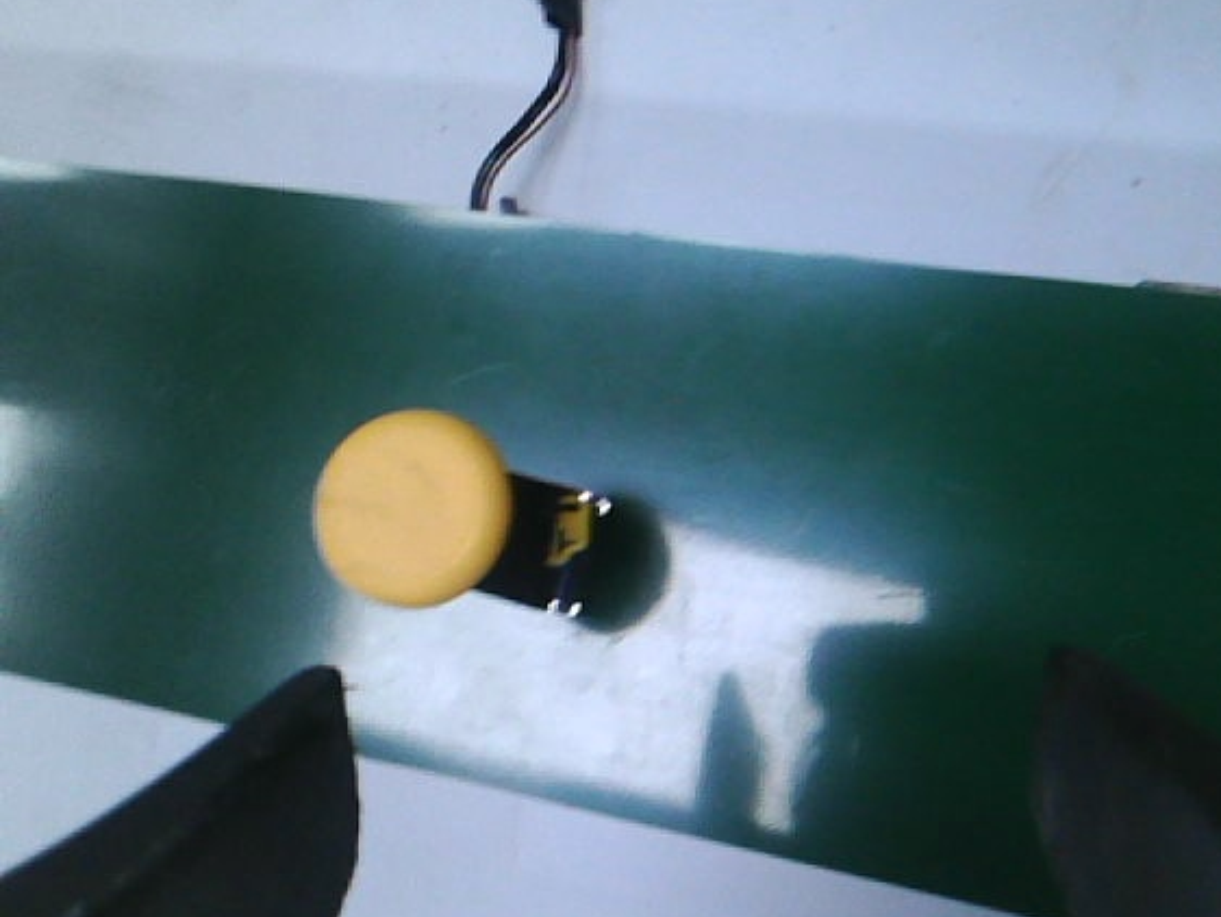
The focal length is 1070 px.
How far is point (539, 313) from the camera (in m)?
0.279
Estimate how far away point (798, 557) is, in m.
0.256
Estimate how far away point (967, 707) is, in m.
0.243
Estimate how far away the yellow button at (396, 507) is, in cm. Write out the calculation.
Physical size: about 2.9 cm
Edges: (316, 507), (511, 507)
Size in the image = 511 - 316 = 195 px
Depth = focal length * physical size / size in the image = 1070 * 2.9 / 195 = 15.9 cm
